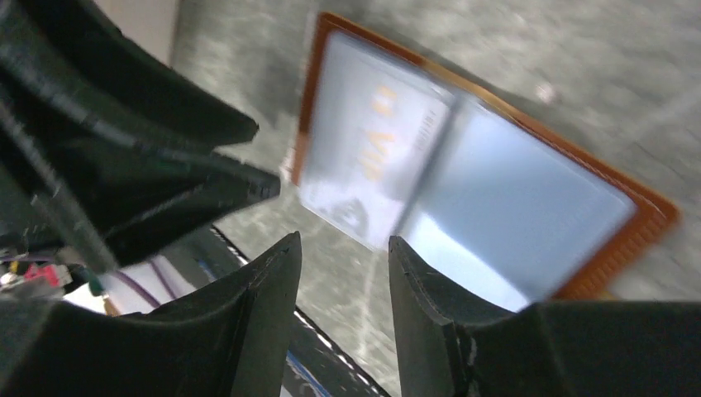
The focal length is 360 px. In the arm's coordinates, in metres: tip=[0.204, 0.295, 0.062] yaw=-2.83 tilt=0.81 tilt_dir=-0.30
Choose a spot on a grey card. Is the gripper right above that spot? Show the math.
Grey card: at (372, 149)
Going straight down, the gripper lands at: (388, 215)
Error right in the picture ≈ -0.010 m
Error up in the picture ≈ 0.030 m
Picture right, in the arm's axes = (cos(yaw), sin(yaw)) = (cos(-2.83), sin(-2.83)) = (-0.952, -0.307)
Picture up, in the arm's axes = (-sin(yaw), cos(yaw)) = (0.307, -0.952)
Move = error right * picture right + error up * picture up = -0.010 * (-0.952, -0.307) + 0.030 * (0.307, -0.952) = (0.019, -0.025) m
New position = tip + move = (0.204, 0.295) + (0.019, -0.025) = (0.223, 0.270) m
Length of the move = sqrt(0.019^2 + (-0.025)^2) = 0.031 m
Lined up (within 0.02 m)? 0.031 >= 0.02, so no
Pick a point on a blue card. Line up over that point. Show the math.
Blue card: at (521, 215)
Going straight down, the gripper lands at: (388, 215)
Error right in the picture ≈ 0.057 m
Error up in the picture ≈ 0.017 m
Picture right, in the arm's axes = (cos(yaw), sin(yaw)) = (cos(-2.83), sin(-2.83)) = (-0.952, -0.307)
Picture up, in the arm's axes = (-sin(yaw), cos(yaw)) = (0.307, -0.952)
Move = error right * picture right + error up * picture up = 0.057 * (-0.952, -0.307) + 0.017 * (0.307, -0.952) = (-0.049, -0.034) m
New position = tip + move = (0.204, 0.295) + (-0.049, -0.034) = (0.155, 0.261) m
Length of the move = sqrt((-0.049)^2 + (-0.034)^2) = 0.060 m
Lined up before moving (within 0.02 m)? 0.060 >= 0.02, so no
